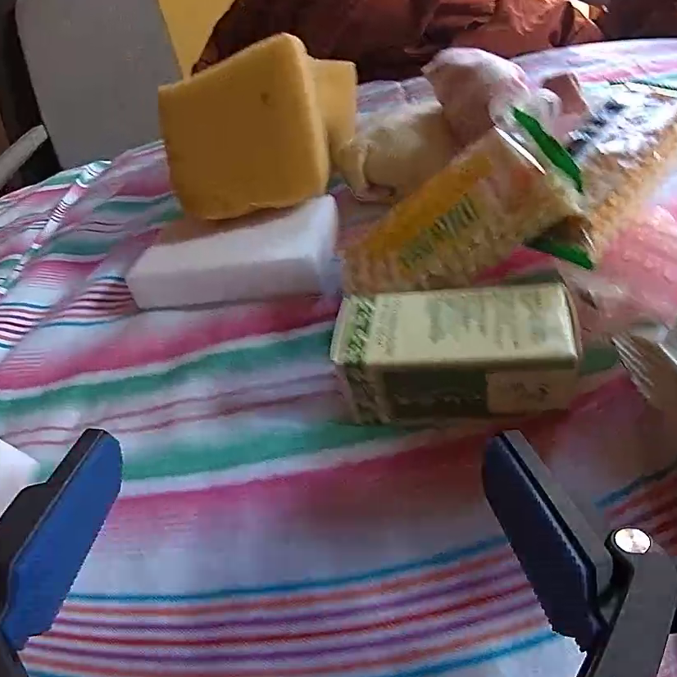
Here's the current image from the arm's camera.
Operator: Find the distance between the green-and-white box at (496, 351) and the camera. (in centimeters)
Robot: Approx. 13.0 centimeters
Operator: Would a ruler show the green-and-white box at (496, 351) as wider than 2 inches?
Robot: No
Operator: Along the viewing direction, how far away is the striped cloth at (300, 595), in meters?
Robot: Approx. 0.121 meters
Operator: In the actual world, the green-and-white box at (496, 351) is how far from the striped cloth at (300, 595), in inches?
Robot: Approx. 3.4 inches
